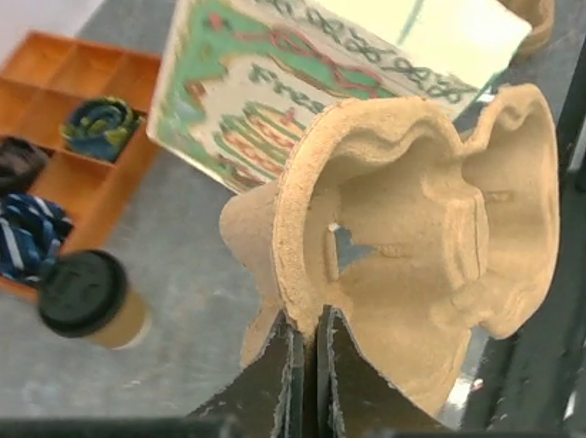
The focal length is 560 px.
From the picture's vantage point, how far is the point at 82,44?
0.792 meters

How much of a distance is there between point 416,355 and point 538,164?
9.8 centimetres

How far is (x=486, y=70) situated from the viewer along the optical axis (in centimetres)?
35.8

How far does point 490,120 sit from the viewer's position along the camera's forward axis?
0.662ft

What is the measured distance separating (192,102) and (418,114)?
32.2cm

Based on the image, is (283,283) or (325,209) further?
(325,209)

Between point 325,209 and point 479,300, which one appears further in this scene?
point 479,300

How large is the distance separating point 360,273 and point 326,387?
0.098 meters

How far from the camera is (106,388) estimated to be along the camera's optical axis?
580mm

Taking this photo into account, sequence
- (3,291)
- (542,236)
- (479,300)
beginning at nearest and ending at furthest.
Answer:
1. (479,300)
2. (542,236)
3. (3,291)

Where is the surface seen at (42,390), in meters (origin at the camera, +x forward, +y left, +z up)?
(0.592, 0.265, -0.182)

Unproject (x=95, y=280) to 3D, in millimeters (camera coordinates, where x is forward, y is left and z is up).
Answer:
(528, 184, -58)

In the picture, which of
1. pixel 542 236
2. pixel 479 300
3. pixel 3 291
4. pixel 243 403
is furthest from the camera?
pixel 3 291

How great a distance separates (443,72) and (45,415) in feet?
1.676

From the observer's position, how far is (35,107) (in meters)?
0.751

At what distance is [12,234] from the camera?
0.609m

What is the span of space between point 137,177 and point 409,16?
0.444 metres

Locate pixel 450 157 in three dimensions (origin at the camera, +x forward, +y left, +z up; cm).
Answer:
(18.2, -5.2, 2.0)

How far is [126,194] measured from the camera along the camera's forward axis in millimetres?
693

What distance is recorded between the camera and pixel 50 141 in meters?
0.766

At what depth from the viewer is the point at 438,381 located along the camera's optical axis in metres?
0.180

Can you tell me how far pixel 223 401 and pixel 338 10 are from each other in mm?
319
